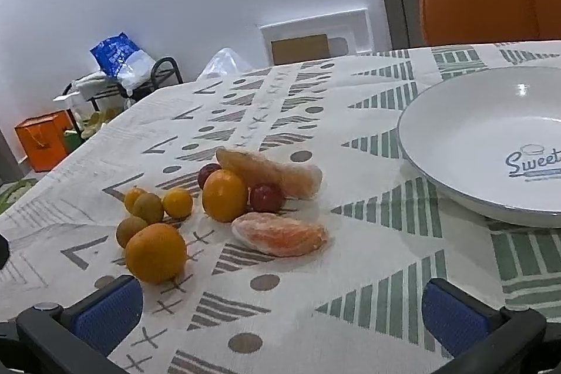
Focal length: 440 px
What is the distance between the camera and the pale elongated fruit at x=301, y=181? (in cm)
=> 30.5 cm.
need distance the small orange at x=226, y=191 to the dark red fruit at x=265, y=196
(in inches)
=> About 1.1 in apart.
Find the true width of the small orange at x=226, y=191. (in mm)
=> 34 mm, roughly.
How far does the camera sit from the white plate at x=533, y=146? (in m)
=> Roughly 0.298 m from the viewpoint.
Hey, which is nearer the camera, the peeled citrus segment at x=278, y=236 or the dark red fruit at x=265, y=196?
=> the peeled citrus segment
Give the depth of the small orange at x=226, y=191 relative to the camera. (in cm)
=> It's about 31.6 cm away.
